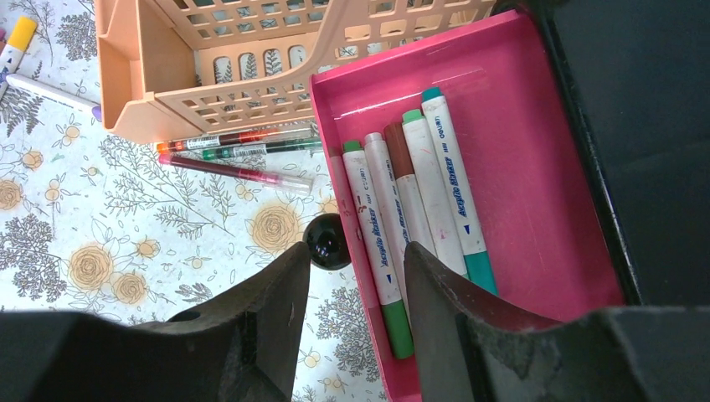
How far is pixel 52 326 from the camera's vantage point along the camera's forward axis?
0.109 feet

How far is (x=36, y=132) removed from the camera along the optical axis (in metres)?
0.336

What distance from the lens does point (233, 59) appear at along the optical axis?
0.338m

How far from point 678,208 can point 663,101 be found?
43mm

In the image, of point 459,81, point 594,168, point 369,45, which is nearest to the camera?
point 594,168

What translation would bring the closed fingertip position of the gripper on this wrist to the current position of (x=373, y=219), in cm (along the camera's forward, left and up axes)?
(5.6, -0.9, 1.0)

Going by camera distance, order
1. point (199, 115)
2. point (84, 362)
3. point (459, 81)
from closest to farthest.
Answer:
point (84, 362), point (459, 81), point (199, 115)

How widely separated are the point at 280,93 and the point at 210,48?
12.2 cm

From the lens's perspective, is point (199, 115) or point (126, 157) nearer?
point (199, 115)

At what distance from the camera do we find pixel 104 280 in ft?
1.062

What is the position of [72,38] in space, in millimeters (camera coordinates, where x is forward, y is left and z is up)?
(345, 275, 160)

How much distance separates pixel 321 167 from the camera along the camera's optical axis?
1.090ft

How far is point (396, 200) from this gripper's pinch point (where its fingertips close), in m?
0.064

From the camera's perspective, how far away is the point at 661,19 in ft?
0.484

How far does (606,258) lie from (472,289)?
12.4 cm

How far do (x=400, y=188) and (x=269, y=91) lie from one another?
13.8cm

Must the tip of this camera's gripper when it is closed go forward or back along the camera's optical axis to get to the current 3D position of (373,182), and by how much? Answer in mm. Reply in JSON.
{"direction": "forward", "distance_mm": 60}

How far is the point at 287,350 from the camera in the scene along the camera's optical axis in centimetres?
10.1

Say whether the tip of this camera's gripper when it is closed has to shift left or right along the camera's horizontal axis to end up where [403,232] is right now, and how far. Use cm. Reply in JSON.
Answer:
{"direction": "right", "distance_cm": 2.6}

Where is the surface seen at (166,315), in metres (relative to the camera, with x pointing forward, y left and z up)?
(0.321, 0.172, -0.098)

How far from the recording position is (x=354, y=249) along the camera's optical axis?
0.587ft

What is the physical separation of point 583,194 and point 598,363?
17.3 centimetres

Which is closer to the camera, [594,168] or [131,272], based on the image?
[594,168]

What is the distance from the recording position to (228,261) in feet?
1.066

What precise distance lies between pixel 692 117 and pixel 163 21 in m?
0.341

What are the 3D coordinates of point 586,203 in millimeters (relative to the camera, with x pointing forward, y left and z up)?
(180, -114, 1)

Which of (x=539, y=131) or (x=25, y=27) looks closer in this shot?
(x=539, y=131)
